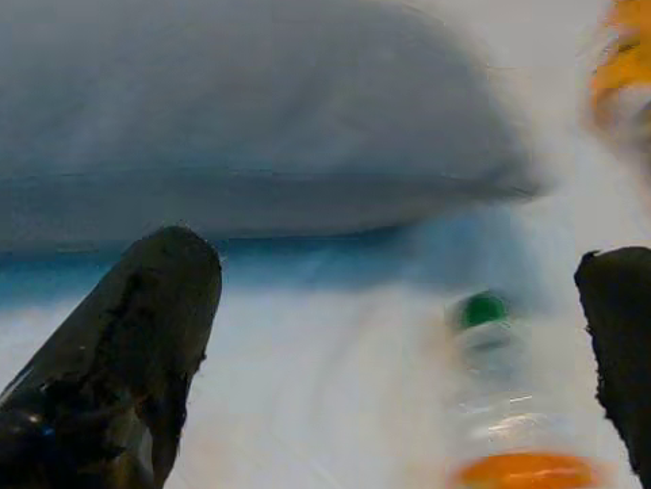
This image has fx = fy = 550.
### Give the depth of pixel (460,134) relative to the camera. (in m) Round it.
The depth of pixel (460,134) is 0.26 meters.

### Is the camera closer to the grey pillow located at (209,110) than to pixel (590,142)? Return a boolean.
true

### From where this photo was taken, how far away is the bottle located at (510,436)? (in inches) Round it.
The z-distance from the camera to the bottle located at (510,436) is 10 inches.

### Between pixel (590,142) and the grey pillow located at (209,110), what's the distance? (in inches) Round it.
The real-world distance between pixel (590,142) and the grey pillow located at (209,110) is approximately 12 inches.

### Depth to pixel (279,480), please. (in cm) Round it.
Pixel (279,480) lies at roughly 24 centimeters from the camera.

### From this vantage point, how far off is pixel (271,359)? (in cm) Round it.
The distance from the camera to pixel (271,359) is 29 centimeters.

